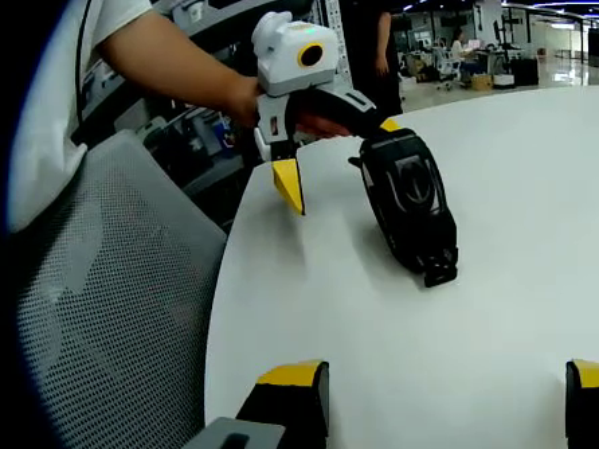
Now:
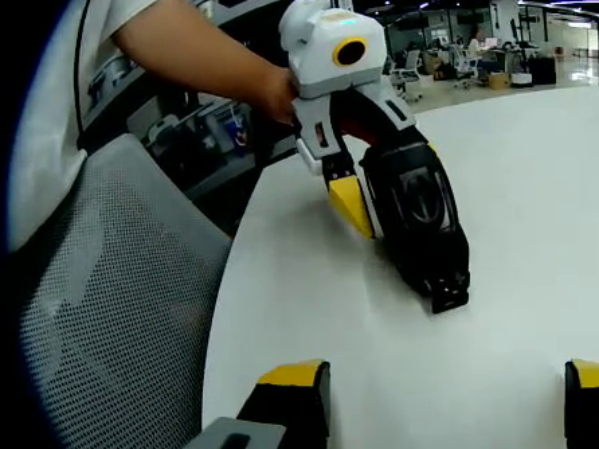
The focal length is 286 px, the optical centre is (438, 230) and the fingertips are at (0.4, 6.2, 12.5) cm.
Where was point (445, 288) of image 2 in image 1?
[436, 264]
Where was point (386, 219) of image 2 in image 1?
[383, 203]
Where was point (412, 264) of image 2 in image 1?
[406, 243]
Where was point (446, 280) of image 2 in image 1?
[436, 257]
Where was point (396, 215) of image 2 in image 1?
[392, 197]
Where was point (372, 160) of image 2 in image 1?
[368, 151]
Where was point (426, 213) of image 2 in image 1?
[419, 194]
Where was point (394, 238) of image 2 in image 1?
[391, 220]
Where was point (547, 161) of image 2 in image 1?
[529, 156]
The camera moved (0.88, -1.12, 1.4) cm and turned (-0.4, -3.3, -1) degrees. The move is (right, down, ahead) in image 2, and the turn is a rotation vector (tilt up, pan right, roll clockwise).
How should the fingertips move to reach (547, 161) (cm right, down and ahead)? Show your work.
In image 1: (529, 156)
Lens distortion: small
With the camera's turn undone = (529, 156) rotated by (0.4, 3.3, 1) degrees = (549, 154)
Parallax in y = 154 - 161 = -7 px, too small to triangulate
Estimated depth ~ 31.1 cm
Right of the camera ~ 12.8 cm
Down from the camera ~ -8.0 cm
Offset = (right, down, depth) - fingertips = (12.8, -8.0, 31.1) - (0.4, 6.2, 12.5) = (12.4, -14.2, 18.6) cm
If I closed now, would that point be between the fingertips? no
